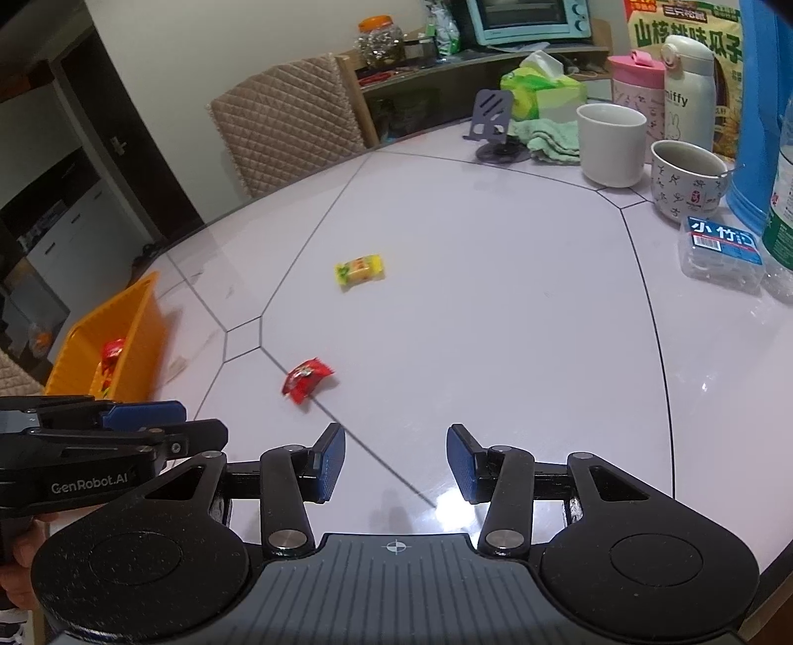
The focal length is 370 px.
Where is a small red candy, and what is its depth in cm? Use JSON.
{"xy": [301, 381], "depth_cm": 27.7}
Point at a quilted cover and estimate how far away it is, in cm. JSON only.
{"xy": [287, 122], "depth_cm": 99.3}
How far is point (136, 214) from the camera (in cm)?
247.2
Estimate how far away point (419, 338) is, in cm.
29.5
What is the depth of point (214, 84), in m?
0.986
